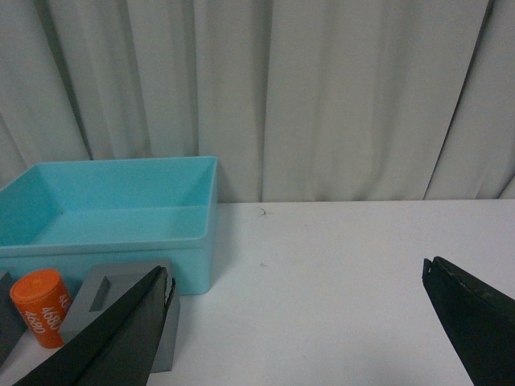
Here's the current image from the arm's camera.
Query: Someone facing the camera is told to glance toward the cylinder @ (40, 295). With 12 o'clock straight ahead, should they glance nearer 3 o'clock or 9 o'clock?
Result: 3 o'clock
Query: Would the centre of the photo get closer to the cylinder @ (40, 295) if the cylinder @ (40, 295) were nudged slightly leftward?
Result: No
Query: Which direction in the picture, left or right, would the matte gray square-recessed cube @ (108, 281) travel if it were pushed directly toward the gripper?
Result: Right
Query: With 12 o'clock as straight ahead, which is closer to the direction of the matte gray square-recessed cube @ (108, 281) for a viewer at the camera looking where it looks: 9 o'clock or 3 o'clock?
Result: 9 o'clock
